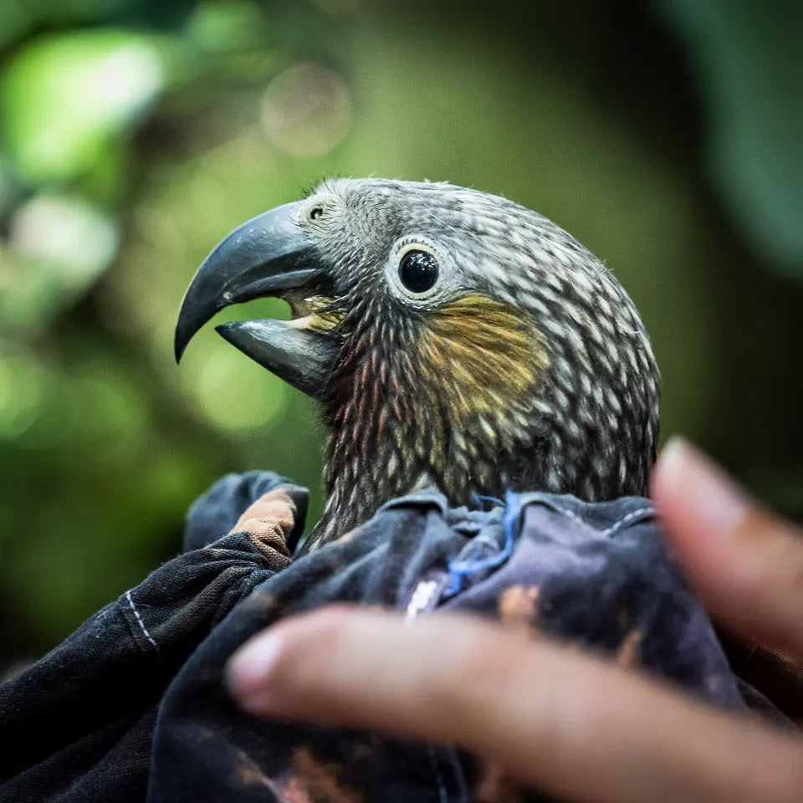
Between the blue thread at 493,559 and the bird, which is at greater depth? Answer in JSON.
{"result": "bird"}
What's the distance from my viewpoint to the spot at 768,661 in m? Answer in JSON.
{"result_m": 0.258}
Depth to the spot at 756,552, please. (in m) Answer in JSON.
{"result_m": 0.207}
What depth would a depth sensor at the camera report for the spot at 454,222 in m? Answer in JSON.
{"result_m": 0.292}
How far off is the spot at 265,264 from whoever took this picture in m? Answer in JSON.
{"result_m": 0.303}
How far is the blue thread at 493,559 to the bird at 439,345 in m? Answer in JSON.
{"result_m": 0.066}
